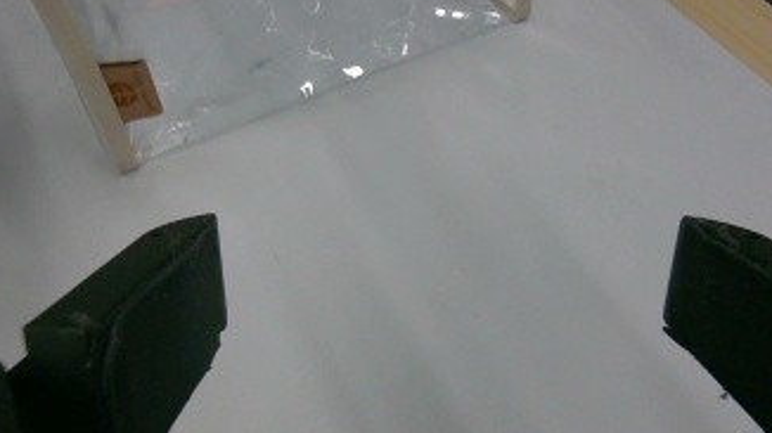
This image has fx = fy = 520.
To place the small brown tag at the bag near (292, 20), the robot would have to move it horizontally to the right in the image.
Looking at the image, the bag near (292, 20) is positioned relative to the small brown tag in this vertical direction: up.
